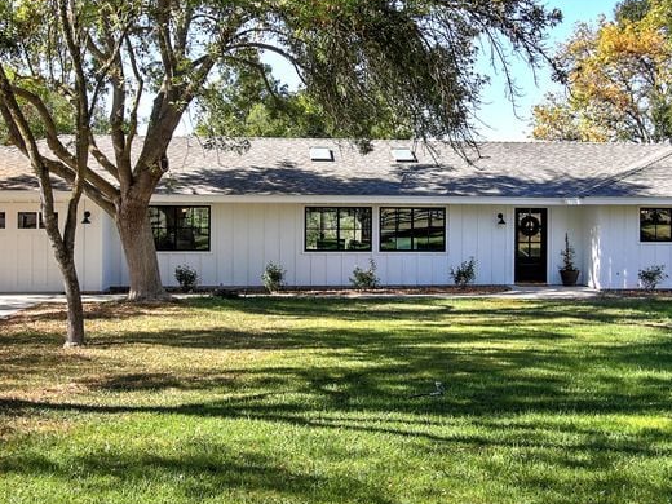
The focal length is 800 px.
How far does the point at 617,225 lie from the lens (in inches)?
724

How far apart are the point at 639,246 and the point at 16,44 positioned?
13737mm

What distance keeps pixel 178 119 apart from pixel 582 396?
36.4ft

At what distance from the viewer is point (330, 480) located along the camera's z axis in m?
4.99

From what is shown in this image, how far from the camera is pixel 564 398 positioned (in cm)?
721

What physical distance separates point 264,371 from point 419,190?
35.3 ft

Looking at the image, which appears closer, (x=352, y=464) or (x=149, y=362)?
(x=352, y=464)

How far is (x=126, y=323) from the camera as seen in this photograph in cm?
1304

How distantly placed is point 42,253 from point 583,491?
53.2 ft

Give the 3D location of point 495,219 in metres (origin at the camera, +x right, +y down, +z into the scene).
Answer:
(3.90, -0.81, 19.41)

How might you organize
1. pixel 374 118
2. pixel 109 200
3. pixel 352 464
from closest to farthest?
pixel 352 464 < pixel 374 118 < pixel 109 200

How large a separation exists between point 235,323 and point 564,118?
2666cm

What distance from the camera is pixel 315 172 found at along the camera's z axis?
66.0 ft

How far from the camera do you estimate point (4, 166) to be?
65.2 ft

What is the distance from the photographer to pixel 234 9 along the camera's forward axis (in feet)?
34.6

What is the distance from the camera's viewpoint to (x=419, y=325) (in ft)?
41.8

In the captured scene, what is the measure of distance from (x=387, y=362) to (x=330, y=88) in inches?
143

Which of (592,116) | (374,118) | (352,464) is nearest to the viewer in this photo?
(352,464)

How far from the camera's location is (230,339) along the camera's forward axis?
36.8ft

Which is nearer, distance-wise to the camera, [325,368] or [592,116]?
[325,368]

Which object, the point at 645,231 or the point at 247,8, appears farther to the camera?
the point at 645,231

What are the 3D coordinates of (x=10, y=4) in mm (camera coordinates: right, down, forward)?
(-4628, -3545, 11672)

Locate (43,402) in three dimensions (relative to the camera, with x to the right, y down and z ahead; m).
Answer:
(-2.57, 1.32, 7.37)
